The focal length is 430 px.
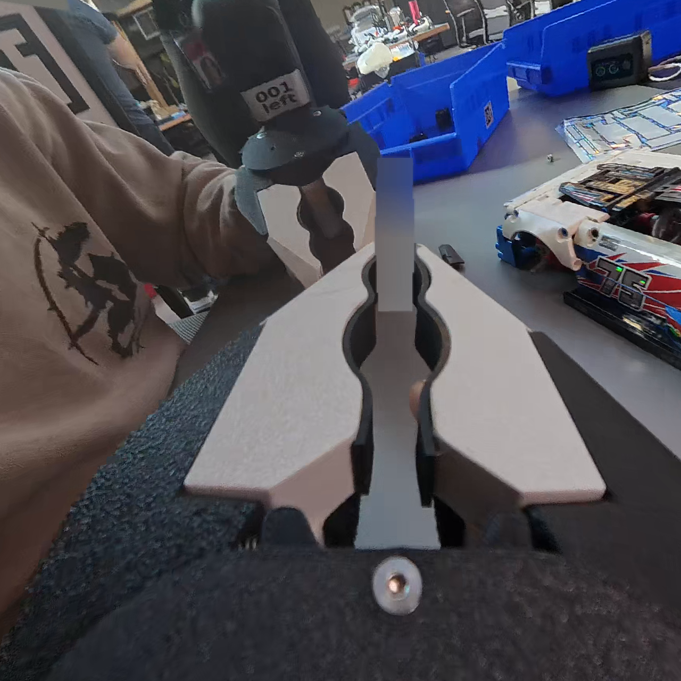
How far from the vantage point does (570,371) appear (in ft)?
0.26

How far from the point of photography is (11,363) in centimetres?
29.1

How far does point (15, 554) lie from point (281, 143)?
0.27 metres

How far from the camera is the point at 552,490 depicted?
2.48 inches

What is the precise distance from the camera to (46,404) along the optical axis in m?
0.29

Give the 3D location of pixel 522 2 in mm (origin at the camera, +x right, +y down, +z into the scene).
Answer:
(1864, -3455, 3733)

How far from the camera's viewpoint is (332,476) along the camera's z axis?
0.07m

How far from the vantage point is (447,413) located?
2.97 inches

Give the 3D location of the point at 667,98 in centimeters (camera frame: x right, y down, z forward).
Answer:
(38.3, -28.3, 41.8)

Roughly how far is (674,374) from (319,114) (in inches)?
10.14

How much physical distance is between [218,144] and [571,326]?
95.5 centimetres

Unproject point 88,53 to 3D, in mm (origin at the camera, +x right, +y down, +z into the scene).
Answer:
(-411, -482, 722)

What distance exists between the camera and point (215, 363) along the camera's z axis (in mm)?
92

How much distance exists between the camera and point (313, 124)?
0.27 metres

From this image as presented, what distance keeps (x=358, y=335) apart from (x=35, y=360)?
0.28m

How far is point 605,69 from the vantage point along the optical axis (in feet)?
1.68

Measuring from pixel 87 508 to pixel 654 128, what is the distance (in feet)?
1.75
